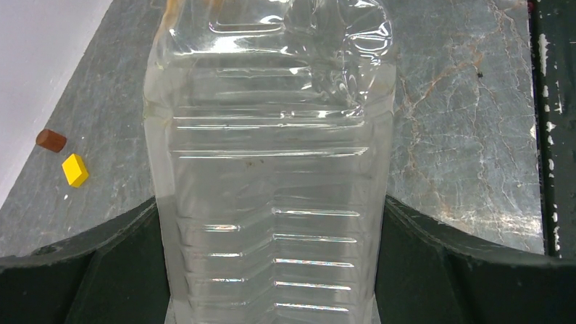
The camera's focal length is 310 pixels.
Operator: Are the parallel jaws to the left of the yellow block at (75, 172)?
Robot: nope
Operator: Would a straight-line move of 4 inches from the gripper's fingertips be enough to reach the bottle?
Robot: yep
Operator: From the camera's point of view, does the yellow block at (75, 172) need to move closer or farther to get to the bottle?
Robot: closer
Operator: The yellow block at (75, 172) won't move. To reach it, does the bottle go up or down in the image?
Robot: down
